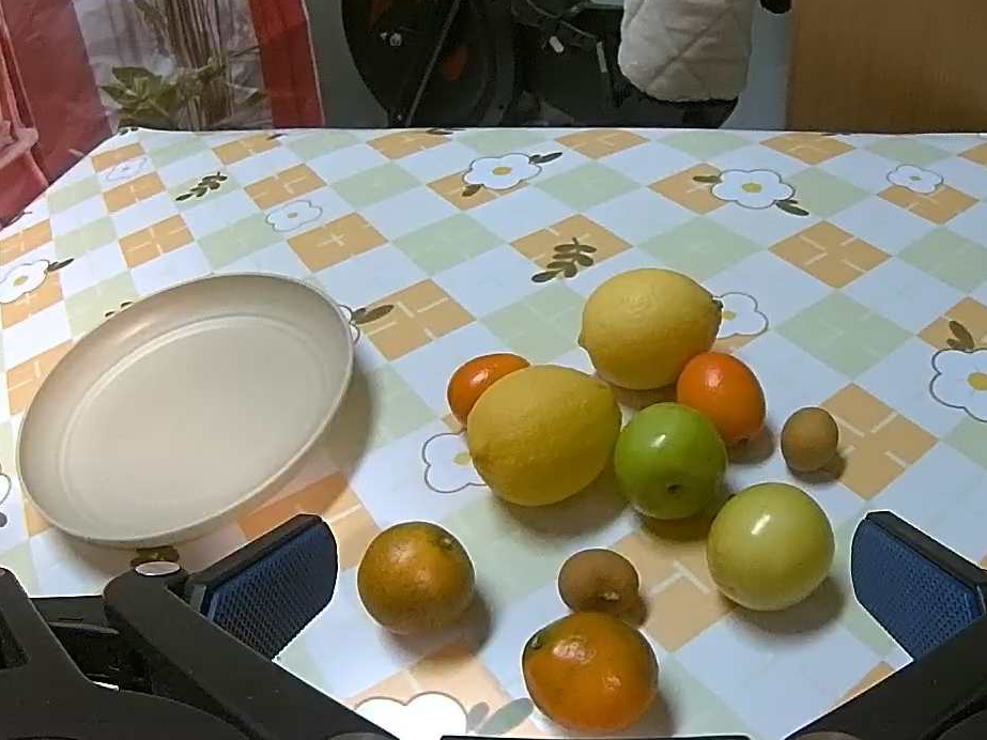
<question>Is the breadth of the pale green fruit seen at 771,545 smaller than 2.5 cm?</question>
<answer>No</answer>
<question>Tell me how far into the scene the dull orange sits, measured from the camera. [centimeters] Answer in a sentence.</question>
<answer>From where the picture was taken, the dull orange is about 28 cm away.</answer>
<question>Find which of the mandarin and the small brown fruit seen at 597,583 lies farther from the camera. Answer in a sentence.</question>
<answer>In terms of distance to the camera, between the mandarin and the small brown fruit seen at 597,583 the larger belongs to the small brown fruit.</answer>
<question>What distance separates the pale green fruit seen at 771,545 from the camera (centimeters)? Answer in a sentence.</question>
<answer>Seen from the camera, the pale green fruit seen at 771,545 lies at a depth of 27 cm.</answer>
